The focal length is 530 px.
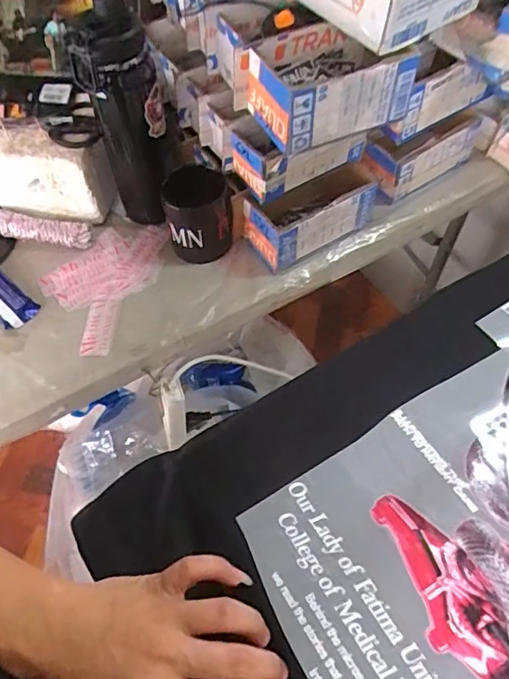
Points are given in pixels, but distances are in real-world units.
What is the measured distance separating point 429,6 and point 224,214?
1.002 ft

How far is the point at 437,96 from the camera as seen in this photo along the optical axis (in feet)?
2.169

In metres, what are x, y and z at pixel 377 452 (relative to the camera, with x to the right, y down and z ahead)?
(0.097, 0.089, 0.420)

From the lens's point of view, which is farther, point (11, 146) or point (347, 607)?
point (11, 146)

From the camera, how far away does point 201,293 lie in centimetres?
66.8

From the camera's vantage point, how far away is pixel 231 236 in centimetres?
69.8

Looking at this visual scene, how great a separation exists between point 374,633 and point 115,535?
0.202 metres

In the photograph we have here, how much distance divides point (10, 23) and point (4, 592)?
2.331 ft

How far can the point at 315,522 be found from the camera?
39.2cm

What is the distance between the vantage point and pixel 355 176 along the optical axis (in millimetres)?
723

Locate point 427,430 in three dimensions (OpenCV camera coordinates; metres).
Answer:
(0.139, 0.073, 0.427)

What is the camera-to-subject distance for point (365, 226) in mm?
727

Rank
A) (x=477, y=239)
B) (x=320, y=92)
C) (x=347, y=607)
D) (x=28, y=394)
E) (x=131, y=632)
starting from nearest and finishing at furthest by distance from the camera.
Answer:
(x=131, y=632) → (x=347, y=607) → (x=320, y=92) → (x=28, y=394) → (x=477, y=239)

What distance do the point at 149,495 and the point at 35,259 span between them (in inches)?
16.74

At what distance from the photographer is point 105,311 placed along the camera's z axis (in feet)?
2.163

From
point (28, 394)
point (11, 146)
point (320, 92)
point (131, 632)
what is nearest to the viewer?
point (131, 632)

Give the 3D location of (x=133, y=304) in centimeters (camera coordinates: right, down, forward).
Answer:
(-15.1, -4.4, 66.4)

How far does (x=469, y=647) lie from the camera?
0.347 meters

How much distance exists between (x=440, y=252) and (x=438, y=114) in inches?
16.86

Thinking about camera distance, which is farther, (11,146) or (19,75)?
(19,75)

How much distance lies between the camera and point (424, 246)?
1.086 meters

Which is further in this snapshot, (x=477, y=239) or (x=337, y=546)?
(x=477, y=239)

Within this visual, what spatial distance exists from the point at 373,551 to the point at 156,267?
0.457 meters
